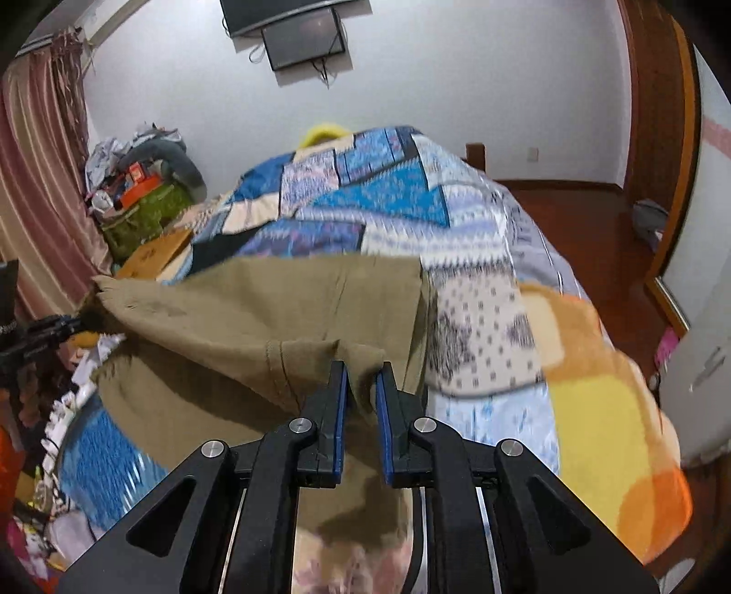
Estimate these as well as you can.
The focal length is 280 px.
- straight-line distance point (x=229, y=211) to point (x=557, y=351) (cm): 82
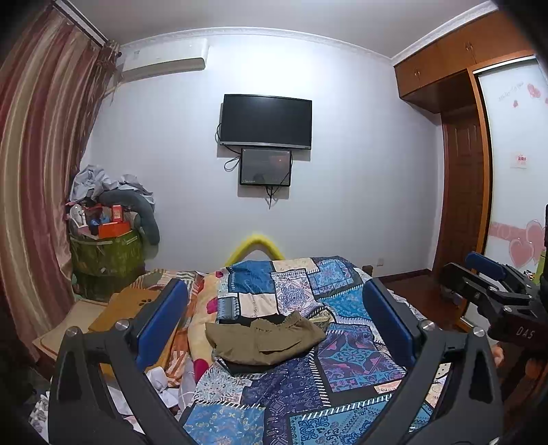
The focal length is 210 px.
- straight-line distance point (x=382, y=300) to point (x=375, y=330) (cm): 61
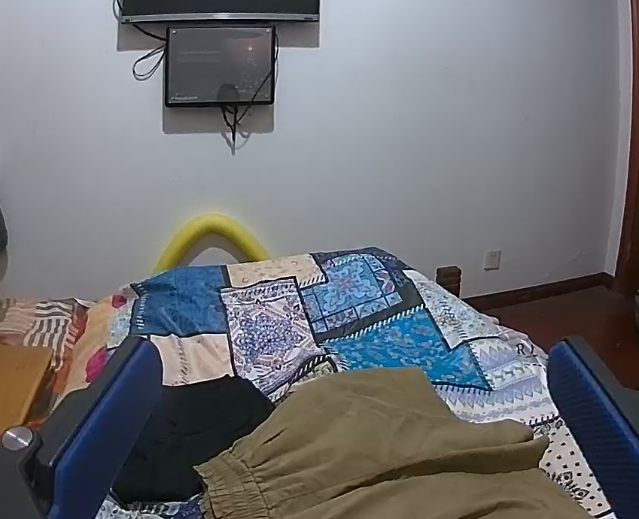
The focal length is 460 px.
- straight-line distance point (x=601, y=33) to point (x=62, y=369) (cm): 269
